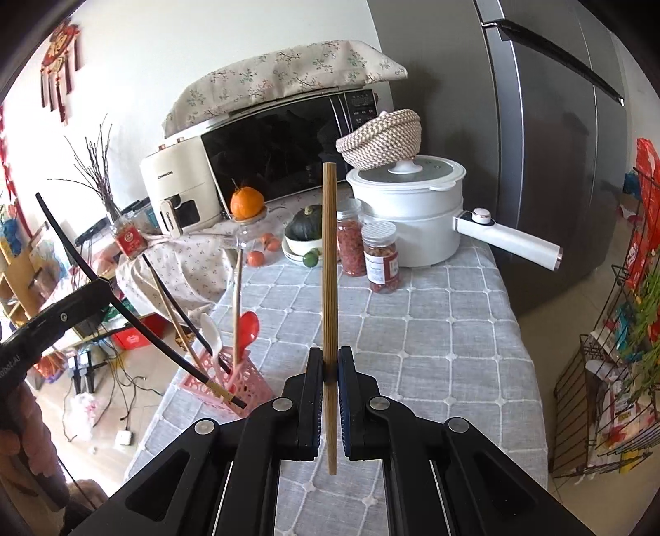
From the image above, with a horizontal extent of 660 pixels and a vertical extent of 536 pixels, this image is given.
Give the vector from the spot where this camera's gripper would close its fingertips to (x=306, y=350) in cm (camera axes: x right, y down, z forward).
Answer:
(-4.1, 5.9, 26.4)

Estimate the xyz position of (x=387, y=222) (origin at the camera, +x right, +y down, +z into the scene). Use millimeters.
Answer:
(94, -113, 407)

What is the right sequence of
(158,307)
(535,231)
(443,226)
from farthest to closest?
(158,307)
(535,231)
(443,226)

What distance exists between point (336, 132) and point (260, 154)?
19.6 centimetres

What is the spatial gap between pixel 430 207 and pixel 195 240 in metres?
0.63

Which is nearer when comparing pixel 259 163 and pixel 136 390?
pixel 259 163

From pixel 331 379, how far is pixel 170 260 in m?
0.75

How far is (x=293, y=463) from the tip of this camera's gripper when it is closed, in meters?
0.22

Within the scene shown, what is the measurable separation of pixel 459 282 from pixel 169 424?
1.854ft

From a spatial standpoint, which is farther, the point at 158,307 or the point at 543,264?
the point at 158,307

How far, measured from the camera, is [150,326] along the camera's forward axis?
3.010 feet

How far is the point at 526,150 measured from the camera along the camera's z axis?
1.052ft

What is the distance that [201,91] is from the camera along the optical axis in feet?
1.28

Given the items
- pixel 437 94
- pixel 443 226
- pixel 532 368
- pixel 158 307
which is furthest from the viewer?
pixel 158 307

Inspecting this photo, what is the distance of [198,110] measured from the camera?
0.41 meters

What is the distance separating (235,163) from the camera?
54.3 centimetres

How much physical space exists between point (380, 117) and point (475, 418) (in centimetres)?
46.9

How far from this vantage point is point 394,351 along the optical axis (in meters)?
0.36

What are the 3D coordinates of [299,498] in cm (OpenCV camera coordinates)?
(-3.7, 24.0, 21.7)

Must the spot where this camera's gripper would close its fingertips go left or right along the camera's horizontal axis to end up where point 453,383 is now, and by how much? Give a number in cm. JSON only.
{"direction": "right", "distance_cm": 16.0}

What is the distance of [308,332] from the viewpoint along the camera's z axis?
419 mm

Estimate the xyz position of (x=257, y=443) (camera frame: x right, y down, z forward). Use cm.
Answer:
(-2.1, 4.3, 6.0)

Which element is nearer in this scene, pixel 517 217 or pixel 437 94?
pixel 517 217

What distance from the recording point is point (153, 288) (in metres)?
0.69

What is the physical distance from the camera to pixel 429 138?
0.62 metres

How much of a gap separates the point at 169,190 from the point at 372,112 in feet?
1.94

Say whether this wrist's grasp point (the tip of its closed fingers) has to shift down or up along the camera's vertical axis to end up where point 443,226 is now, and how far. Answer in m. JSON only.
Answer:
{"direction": "up", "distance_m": 0.148}
